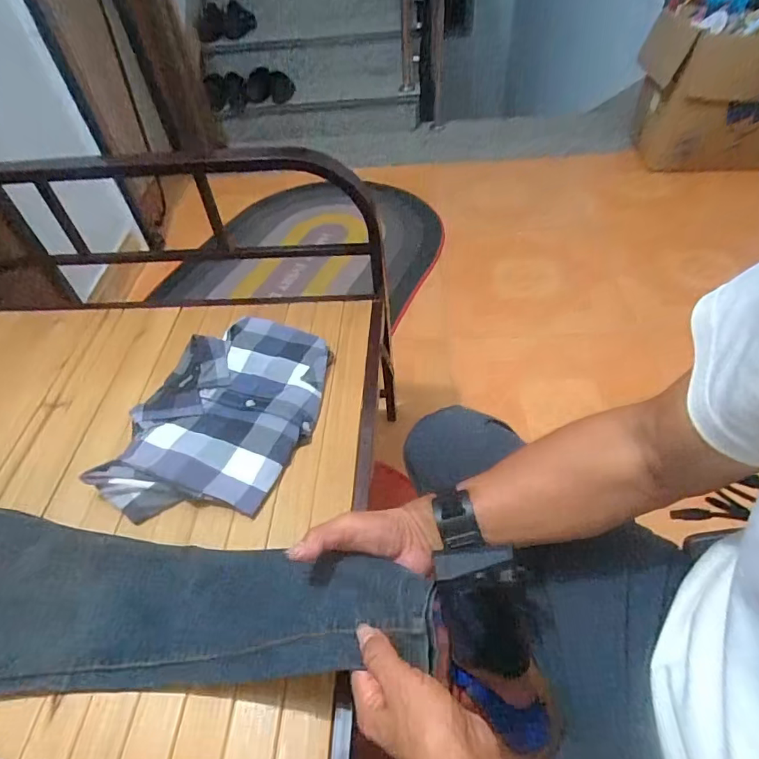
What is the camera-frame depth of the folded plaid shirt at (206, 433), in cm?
71.0
